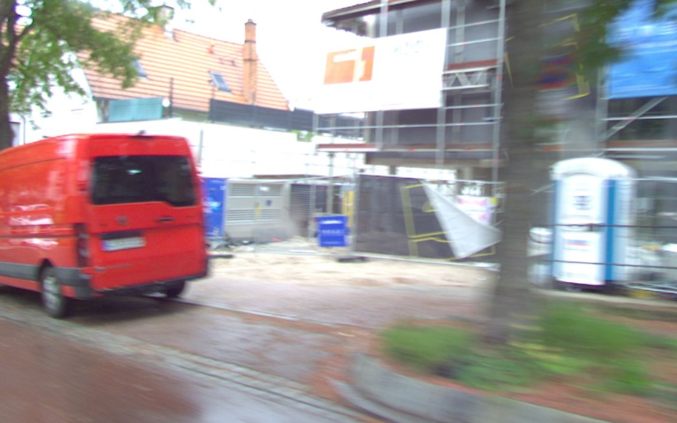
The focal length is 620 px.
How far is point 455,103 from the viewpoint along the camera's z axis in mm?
16849

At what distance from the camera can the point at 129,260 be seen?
26.8ft

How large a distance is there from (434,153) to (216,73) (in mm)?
18033

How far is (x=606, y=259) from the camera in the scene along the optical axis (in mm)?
10376

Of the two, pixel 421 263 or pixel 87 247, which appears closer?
pixel 87 247

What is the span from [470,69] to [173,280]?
977cm

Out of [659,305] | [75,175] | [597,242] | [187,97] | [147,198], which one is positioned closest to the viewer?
[659,305]

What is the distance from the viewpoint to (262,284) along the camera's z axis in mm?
11285

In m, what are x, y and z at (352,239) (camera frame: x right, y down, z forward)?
(0.35, 0.65, 15.03)

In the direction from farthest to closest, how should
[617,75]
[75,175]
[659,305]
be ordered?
[617,75]
[75,175]
[659,305]

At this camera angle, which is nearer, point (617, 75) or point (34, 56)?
point (617, 75)

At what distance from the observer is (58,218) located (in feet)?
26.5

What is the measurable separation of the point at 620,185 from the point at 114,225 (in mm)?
8031

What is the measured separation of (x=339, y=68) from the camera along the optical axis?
18.3 metres

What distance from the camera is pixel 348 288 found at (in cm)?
1036

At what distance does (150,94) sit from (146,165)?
799 inches

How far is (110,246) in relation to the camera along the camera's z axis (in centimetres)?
803

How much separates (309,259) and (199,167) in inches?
258

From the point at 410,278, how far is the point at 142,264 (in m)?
5.33

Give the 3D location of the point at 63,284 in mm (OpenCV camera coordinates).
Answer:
(-3563, 919, 8135)

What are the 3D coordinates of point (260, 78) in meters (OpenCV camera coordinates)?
(-4.35, -7.20, 34.45)

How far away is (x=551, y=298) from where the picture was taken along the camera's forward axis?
949cm
